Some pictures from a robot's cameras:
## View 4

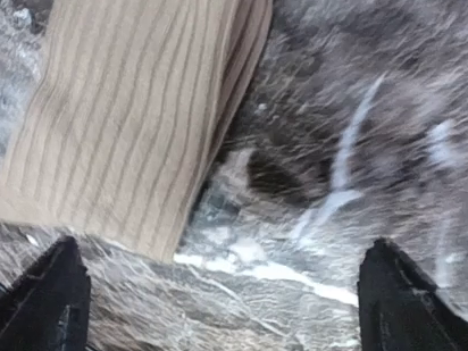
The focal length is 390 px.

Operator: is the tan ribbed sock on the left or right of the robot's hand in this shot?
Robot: left
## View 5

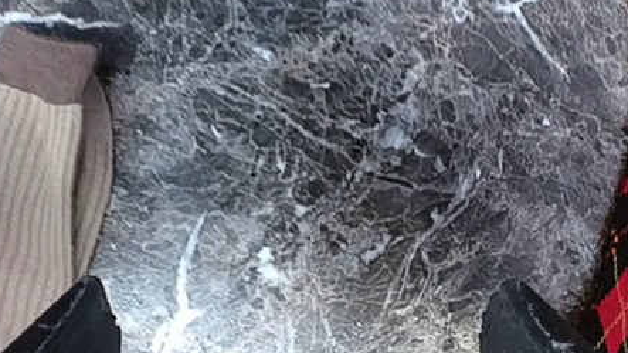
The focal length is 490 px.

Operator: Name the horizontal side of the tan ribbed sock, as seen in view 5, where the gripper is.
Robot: right
